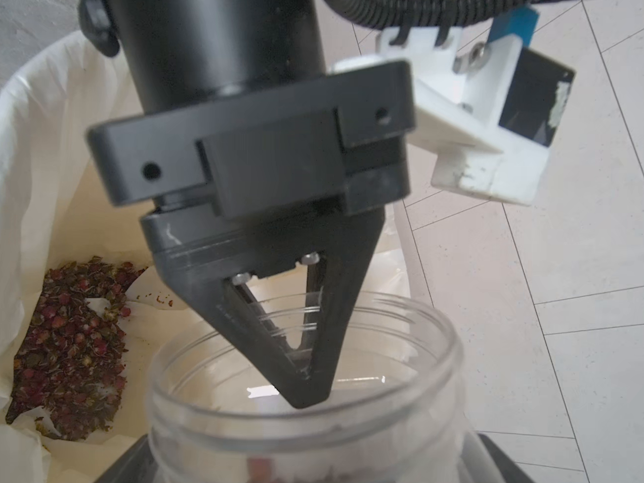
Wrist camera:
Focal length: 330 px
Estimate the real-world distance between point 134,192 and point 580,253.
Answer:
About 472 mm
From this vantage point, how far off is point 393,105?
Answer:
About 69 mm
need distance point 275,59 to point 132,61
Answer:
About 37 mm
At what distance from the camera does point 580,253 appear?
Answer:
About 394 mm
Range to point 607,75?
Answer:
About 371 mm
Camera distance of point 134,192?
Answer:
About 60 mm
